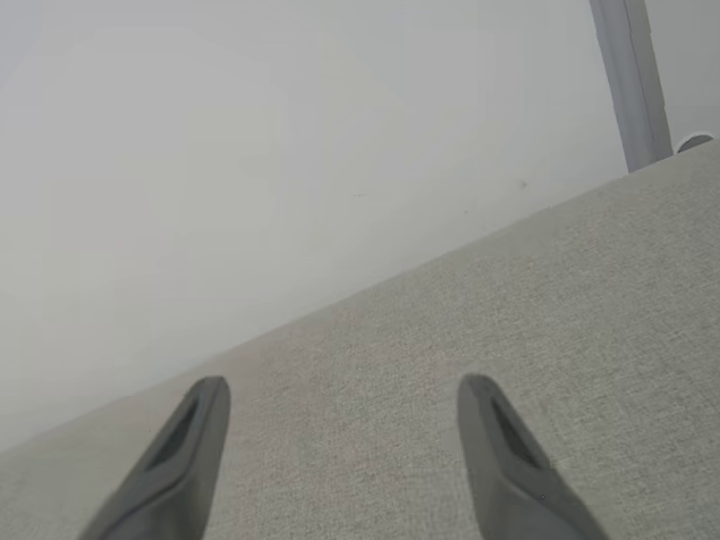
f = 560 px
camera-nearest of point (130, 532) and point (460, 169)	point (130, 532)
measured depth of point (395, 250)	0.607 m
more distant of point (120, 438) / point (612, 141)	point (612, 141)
